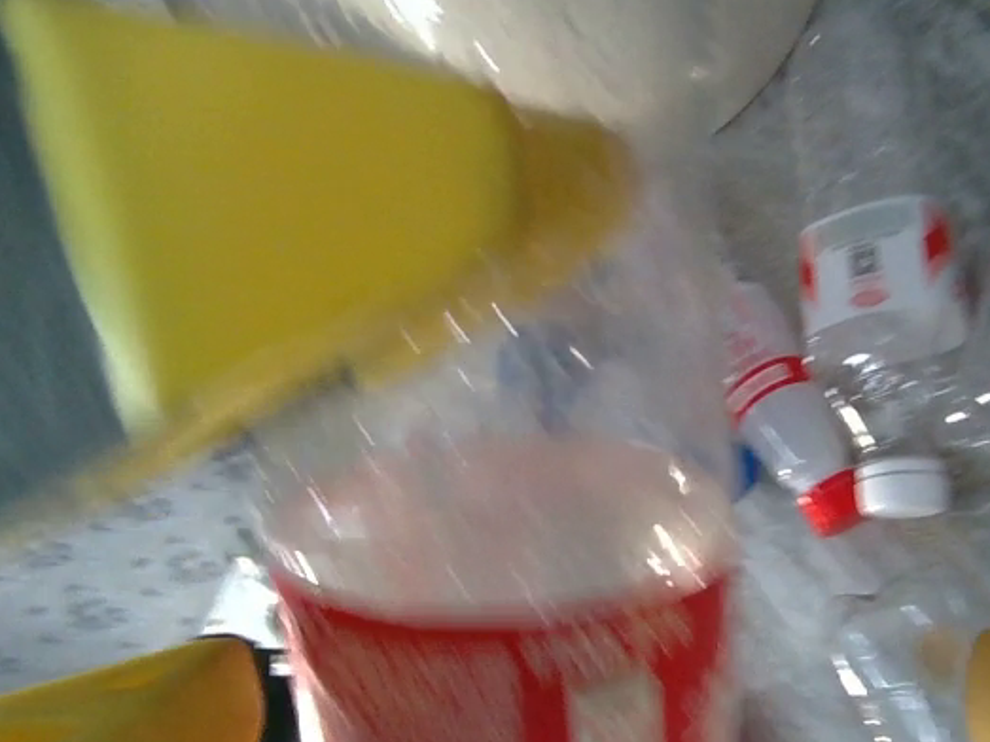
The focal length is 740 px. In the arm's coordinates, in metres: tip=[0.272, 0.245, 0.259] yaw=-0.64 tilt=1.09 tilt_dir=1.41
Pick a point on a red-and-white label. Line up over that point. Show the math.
Red-and-white label: pixel (583, 731)
Spot straight below the gripper: (612, 672)
Offset right in the image ≈ 0.000 m
Offset up in the image ≈ -0.007 m
Image right, in the arm's axes = (cos(yaw), sin(yaw)) = (cos(-0.64), sin(-0.64)) = (0.802, -0.597)
Image up, in the arm's axes = (-sin(yaw), cos(yaw)) = (0.597, 0.802)
Move = offset right * image right + offset up * image up = 0.000 * (0.802, -0.597) + (-0.007) * (0.597, 0.802) = (-0.004, -0.006) m
New position = tip + move = (0.272, 0.245) + (-0.004, -0.006) = (0.268, 0.239) m
Distance to move = sqrt((-0.004)^2 + (-0.006)^2) = 0.007 m
Lined up already (within 0.02 m)? 0.007 < 0.02, so yes
